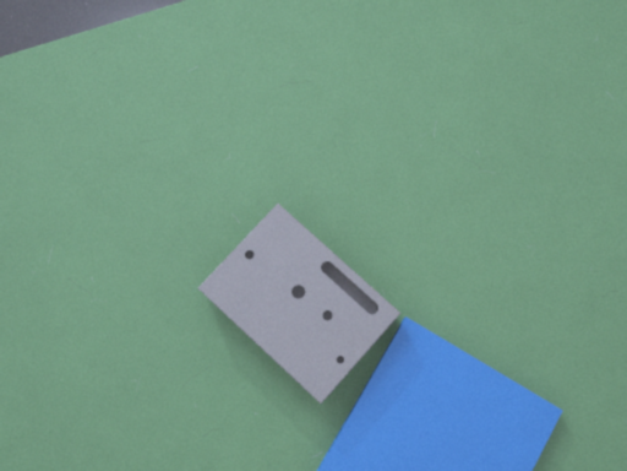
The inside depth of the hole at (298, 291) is 1.0 cm.
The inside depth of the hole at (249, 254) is 0.8 cm.
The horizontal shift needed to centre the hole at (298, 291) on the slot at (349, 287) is 3.0 cm.
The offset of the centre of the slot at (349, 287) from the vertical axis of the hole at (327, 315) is 2.1 cm.
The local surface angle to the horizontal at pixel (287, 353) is 0°.
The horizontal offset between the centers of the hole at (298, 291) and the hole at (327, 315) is 2.2 cm.
